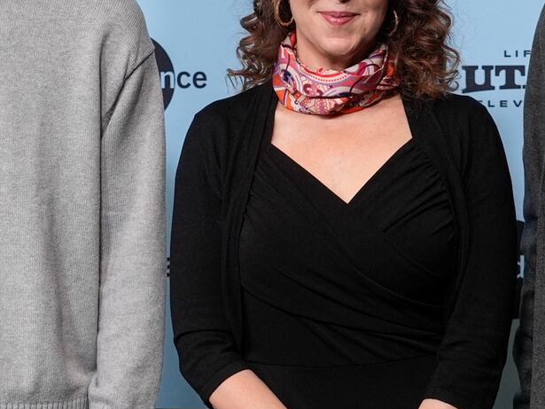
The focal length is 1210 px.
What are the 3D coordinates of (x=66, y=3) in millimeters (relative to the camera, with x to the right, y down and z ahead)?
(-293, -287, 1728)

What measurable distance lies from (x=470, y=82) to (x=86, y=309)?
1.19m

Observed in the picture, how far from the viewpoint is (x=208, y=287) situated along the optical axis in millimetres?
1685

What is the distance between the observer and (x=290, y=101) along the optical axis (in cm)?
175

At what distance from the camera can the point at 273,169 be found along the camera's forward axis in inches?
66.8

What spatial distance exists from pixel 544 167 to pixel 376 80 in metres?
0.27

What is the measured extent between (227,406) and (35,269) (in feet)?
1.04

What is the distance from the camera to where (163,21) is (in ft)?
8.77

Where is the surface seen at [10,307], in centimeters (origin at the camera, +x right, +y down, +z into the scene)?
(-35, 14, 166)

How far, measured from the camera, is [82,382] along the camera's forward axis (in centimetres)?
172

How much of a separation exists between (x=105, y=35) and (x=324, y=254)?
17.4 inches

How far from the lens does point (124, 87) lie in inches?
68.0

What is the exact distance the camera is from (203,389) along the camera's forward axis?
1663mm

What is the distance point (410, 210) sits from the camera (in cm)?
166

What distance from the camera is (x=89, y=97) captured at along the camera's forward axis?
1.68 m

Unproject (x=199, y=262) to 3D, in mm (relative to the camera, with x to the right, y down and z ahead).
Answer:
(-99, 79, 1685)

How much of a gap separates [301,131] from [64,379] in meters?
0.47

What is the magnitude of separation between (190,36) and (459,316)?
3.98 ft
